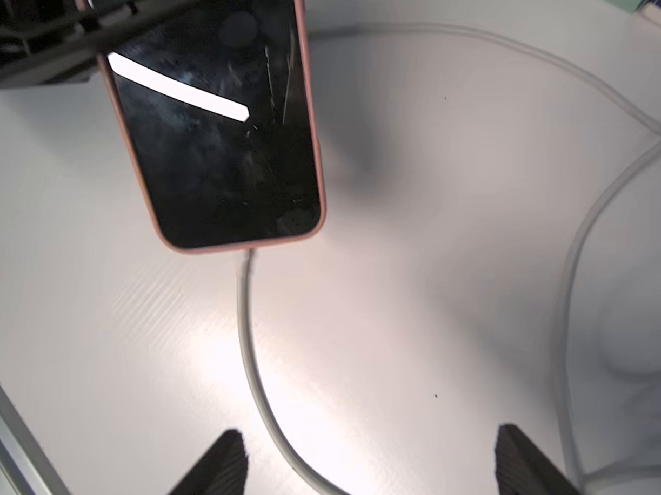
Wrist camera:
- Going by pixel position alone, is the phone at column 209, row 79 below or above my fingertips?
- The phone at column 209, row 79 appears above the fingertips in the shot.
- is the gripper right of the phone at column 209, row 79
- yep
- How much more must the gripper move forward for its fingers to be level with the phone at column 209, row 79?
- It's 6.9 cm.
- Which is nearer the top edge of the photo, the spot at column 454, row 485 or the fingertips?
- The fingertips are nearer the top of the photo than the spot at column 454, row 485.
